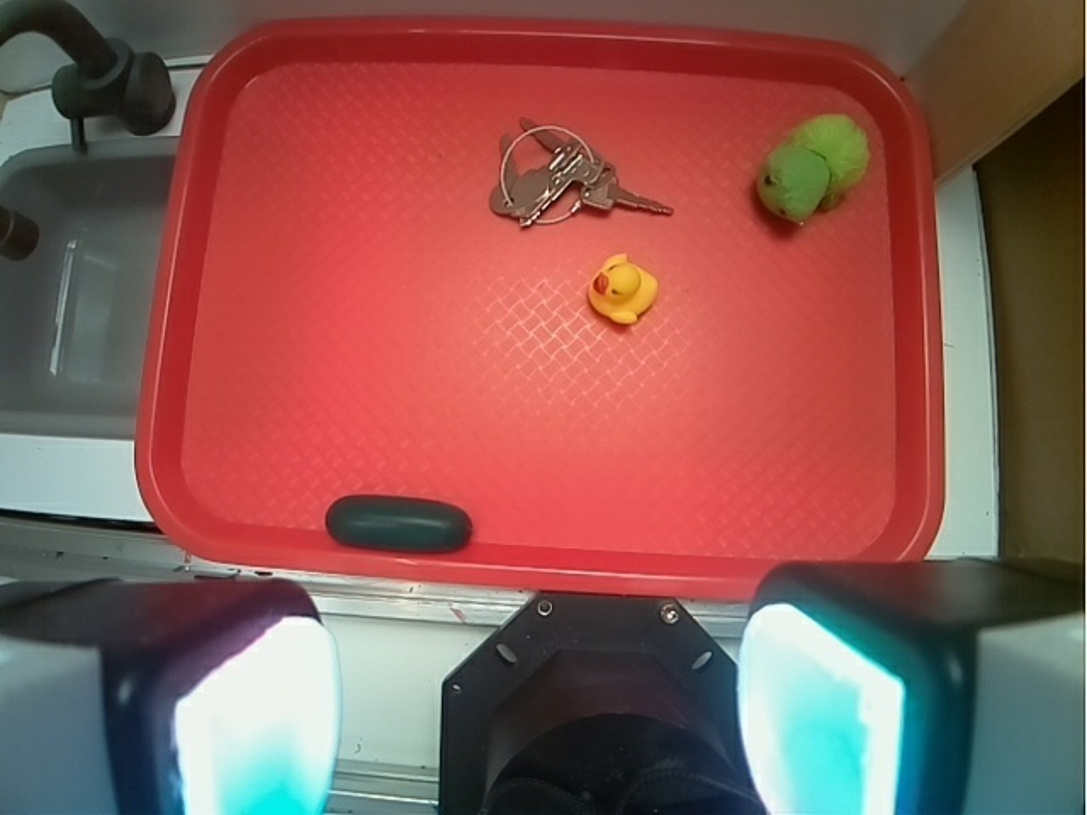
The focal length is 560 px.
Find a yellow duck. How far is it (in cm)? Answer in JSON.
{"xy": [624, 291], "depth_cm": 29.2}
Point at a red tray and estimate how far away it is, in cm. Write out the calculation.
Pixel: (170, 425)
Edge pixels: (156, 285), (938, 327)
Size in the image = sqrt((938 - 156)**2 + (327 - 285)**2) = 783 px
Real size ~ 42.4 cm
Depth = focal length * real size / size in the image = 560 * 42.4 / 783 = 30.3 cm
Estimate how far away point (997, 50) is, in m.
0.233
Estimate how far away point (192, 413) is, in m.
0.306
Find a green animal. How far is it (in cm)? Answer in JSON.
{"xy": [814, 170], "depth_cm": 28.6}
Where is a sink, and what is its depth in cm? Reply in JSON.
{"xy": [77, 291], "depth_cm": 32.5}
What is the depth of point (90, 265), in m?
0.325
